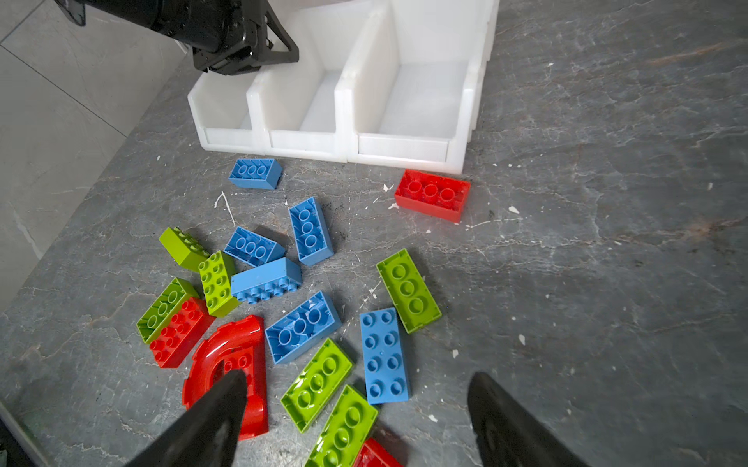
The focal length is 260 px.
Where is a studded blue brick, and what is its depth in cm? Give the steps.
Location: (310, 323)
Edges: (289, 313), (313, 345)
Span in pixels = √((313 - 289)² + (345 - 313)²) = 40 px
True span ≈ 3.7 cm
Distance = focal length · true span / span in pixels = 260 · 3.7 / 40 = 24.1 cm
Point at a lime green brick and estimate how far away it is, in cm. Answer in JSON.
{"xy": [157, 318], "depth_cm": 29.5}
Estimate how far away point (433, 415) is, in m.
0.199
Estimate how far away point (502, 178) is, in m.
0.254
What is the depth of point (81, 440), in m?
0.287
